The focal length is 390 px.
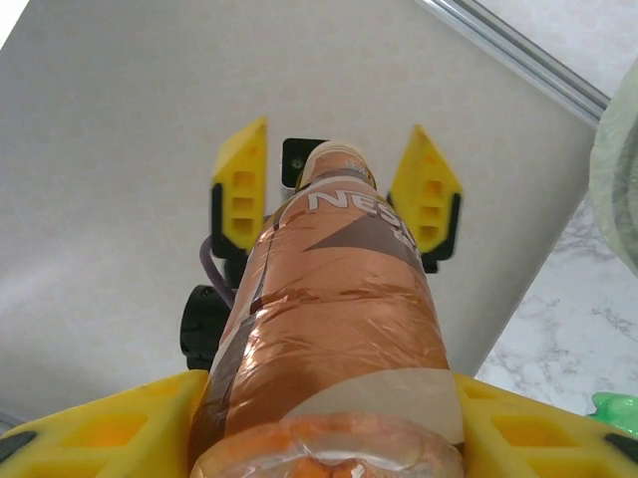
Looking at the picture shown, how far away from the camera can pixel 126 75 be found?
616 millimetres

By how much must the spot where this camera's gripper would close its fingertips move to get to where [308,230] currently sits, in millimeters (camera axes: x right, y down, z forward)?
(-3, -39, 5)

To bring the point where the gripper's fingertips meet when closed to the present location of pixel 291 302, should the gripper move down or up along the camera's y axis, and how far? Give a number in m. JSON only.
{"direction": "up", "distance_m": 0.024}

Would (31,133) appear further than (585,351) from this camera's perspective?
Yes

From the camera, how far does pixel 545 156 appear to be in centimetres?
73.9

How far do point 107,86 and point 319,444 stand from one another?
70.6cm

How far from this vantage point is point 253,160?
18.3 centimetres

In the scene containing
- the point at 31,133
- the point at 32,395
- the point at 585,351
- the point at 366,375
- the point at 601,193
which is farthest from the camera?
the point at 32,395

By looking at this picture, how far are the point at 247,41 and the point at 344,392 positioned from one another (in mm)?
687

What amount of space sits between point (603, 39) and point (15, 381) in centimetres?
108.9

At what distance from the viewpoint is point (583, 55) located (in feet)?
2.098

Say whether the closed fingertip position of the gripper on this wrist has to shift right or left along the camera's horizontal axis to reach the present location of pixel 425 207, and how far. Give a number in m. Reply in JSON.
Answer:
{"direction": "right", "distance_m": 0.052}

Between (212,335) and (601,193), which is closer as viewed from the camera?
(601,193)

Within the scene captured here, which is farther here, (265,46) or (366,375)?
(265,46)

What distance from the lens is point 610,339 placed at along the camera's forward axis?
0.495m

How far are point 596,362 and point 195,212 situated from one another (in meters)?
0.619

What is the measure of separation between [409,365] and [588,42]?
2.475ft

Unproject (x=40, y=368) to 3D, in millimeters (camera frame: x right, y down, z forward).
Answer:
(-473, 215, 660)

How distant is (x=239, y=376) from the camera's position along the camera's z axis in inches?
2.77

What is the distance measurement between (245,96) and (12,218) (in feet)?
1.389

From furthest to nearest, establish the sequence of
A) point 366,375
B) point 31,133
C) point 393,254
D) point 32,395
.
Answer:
1. point 32,395
2. point 31,133
3. point 393,254
4. point 366,375

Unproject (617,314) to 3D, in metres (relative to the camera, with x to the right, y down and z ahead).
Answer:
(0.388, 0.093, 0.504)

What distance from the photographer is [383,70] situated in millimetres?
682

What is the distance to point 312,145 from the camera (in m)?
0.281

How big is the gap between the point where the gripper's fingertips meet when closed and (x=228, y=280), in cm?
12.1

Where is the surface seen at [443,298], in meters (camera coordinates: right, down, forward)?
(0.235, 0.106, 0.741)

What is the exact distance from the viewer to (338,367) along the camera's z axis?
66 mm
